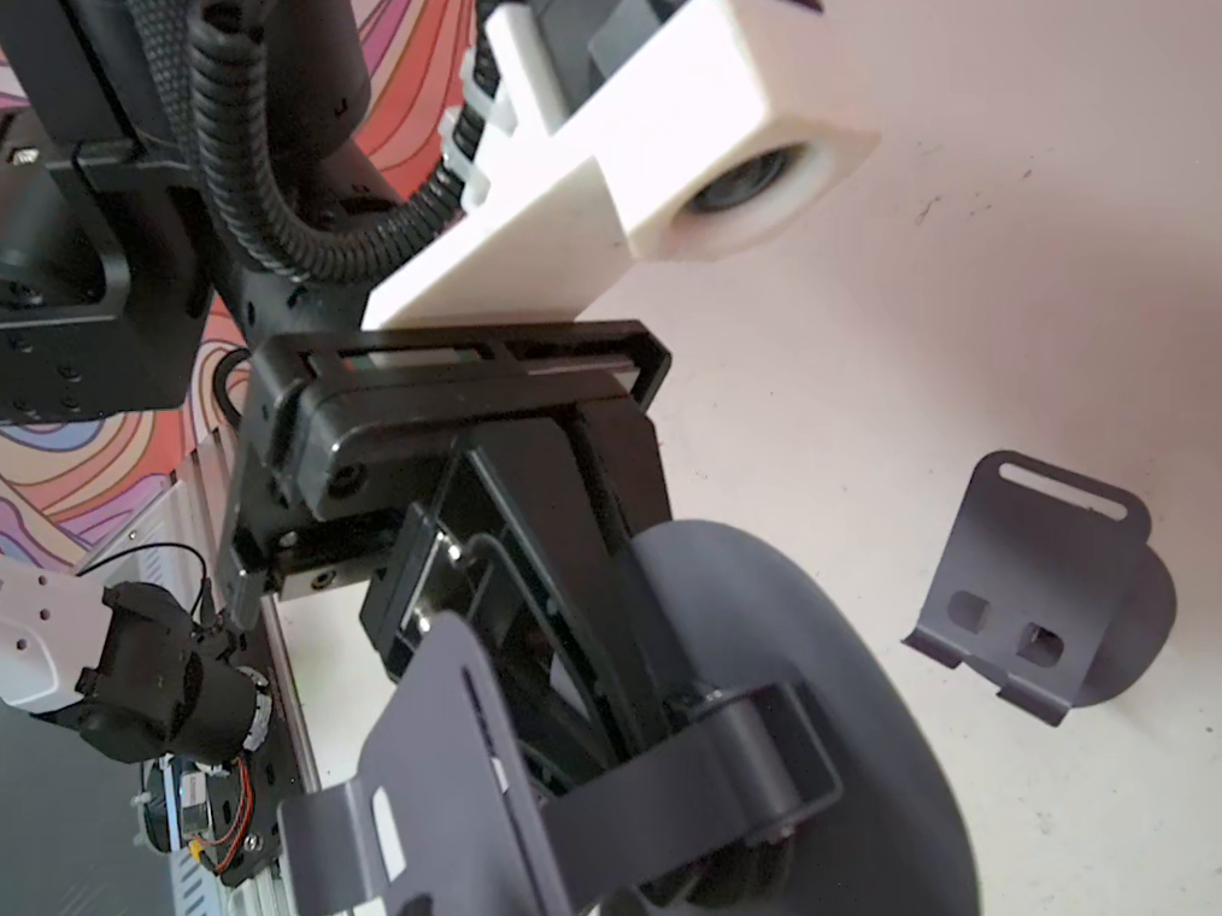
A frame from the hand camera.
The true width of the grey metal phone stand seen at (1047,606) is 9.7 centimeters.
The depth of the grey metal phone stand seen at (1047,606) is 30.9 centimeters.
